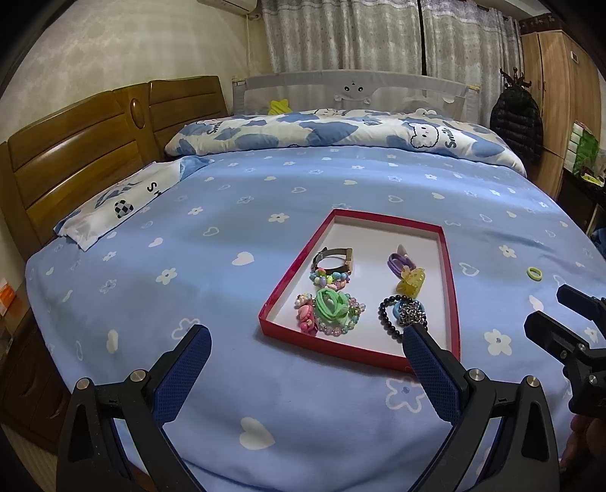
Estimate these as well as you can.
(1) Give the depth of the spot at pixel [491, 175] relative to the camera. Give it in cm.
Solution: 73.8 centimeters
(2) Where in the image do you see a pillow, and how far from the camera (in cm)? Not visible? Then just say "None".
Solution: [125, 201], 61.9 centimeters
(3) is the spot at pixel [469, 120] more distant from the lens than the spot at pixel [322, 139]
Write 1 for yes and 0 for no.
Solution: 1
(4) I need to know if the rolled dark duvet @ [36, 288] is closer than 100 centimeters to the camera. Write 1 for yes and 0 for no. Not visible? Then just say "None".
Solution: None
(5) At which pixel can you see a shallow red tray, and how far away, in cm? Not visible? Then just say "None".
Solution: [451, 288], 26.7 centimeters
(6) Farther one, the watch or the spot at pixel [357, 74]? Not visible? Then just say "None".
Solution: the spot at pixel [357, 74]
